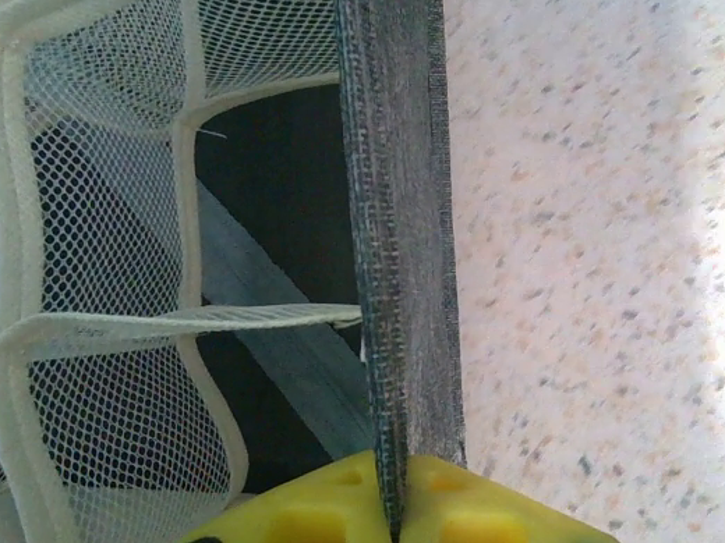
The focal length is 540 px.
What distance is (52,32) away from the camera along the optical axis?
11.9 cm

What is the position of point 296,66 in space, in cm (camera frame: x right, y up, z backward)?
(-1.9, 6.0, -16.0)

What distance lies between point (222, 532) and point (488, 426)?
0.390 feet

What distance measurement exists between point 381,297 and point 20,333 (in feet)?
0.264

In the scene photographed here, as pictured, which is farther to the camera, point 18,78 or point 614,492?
point 614,492

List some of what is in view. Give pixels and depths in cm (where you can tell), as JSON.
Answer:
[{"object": "speckled table", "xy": [612, 231], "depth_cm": 17.2}, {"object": "divider organizer", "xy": [403, 231]}]

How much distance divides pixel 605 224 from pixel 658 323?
35mm

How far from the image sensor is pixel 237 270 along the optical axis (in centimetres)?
20.0

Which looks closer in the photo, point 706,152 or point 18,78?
point 18,78

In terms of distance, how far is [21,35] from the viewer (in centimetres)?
11.6

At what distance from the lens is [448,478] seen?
0.257 feet

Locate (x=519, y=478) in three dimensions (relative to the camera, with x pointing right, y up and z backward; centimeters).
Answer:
(4.8, -6.4, -16.3)

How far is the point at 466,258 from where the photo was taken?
0.182 meters

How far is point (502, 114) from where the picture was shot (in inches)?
7.51

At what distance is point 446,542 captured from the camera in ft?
0.223

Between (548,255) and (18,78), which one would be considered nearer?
(18,78)

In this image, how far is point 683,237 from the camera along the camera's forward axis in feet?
0.545

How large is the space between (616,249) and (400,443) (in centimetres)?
12.5
